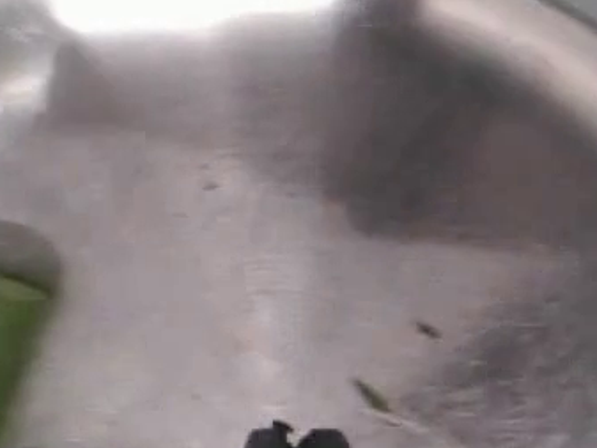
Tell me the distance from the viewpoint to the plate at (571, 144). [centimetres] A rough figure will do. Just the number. 21
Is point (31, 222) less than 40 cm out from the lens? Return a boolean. True
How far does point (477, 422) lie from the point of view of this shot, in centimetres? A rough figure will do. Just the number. 22
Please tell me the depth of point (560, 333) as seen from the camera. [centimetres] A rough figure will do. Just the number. 21
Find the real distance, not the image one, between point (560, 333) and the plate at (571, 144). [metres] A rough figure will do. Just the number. 0.05
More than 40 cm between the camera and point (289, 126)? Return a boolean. False
